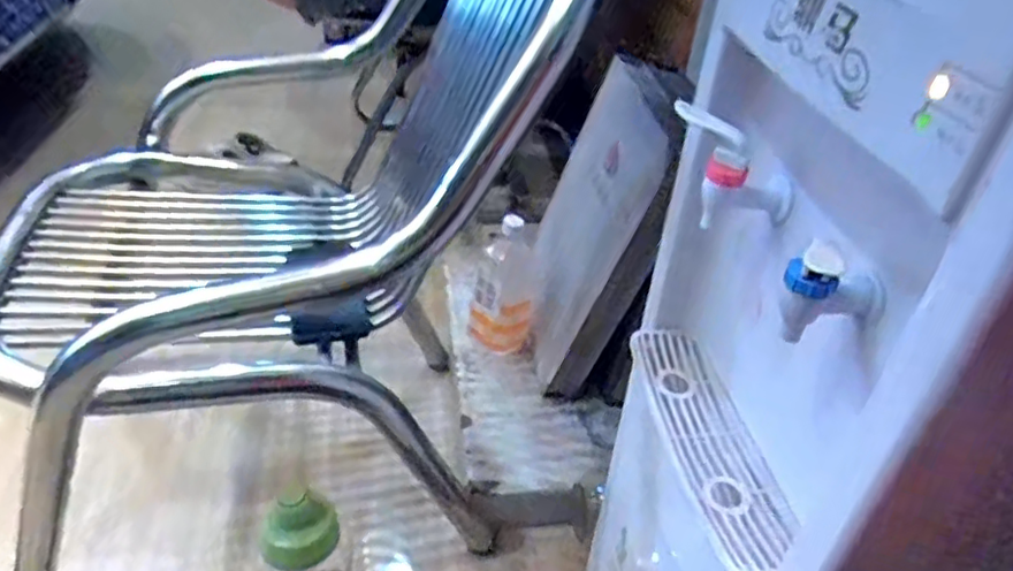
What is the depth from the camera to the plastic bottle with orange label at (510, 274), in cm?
111.6
